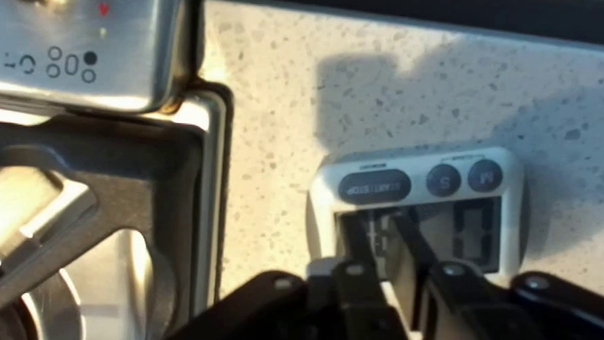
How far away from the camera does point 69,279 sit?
25.2 centimetres

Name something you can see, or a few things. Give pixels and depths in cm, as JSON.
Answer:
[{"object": "desk", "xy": [275, 165], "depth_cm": 19.8}, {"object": "calculator", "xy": [453, 210], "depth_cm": 18.7}, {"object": "stove", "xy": [5, 45], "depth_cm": 15.5}]

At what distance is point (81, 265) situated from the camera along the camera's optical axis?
25.0cm

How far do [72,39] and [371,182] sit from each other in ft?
0.363

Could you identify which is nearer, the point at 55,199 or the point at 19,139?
the point at 19,139

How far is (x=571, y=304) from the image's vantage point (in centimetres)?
11.2

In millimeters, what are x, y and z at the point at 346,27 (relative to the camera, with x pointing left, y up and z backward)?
(-15, 50, -179)

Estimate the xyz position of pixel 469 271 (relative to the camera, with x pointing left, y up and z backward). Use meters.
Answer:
(-0.043, -0.026, -0.129)

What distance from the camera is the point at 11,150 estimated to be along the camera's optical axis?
15.9 cm

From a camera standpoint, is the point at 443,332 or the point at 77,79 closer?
the point at 443,332

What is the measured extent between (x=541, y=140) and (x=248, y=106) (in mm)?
112

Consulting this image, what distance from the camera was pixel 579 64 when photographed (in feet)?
0.600

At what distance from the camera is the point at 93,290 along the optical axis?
0.839 feet

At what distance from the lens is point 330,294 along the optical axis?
123mm

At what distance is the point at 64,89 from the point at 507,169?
0.508ft

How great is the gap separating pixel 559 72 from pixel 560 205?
0.178ft

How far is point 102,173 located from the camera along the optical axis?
0.157 meters

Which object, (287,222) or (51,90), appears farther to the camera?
(287,222)
